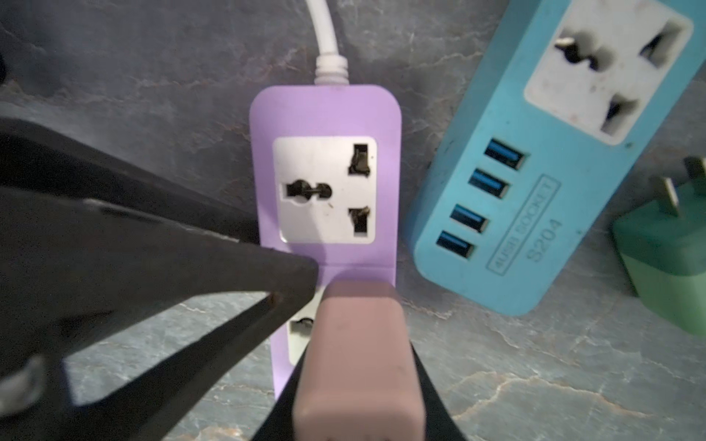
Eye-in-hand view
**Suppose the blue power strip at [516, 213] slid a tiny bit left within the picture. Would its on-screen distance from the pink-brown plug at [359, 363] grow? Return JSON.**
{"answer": "no"}

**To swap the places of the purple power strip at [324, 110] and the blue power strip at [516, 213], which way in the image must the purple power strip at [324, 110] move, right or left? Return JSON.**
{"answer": "right"}

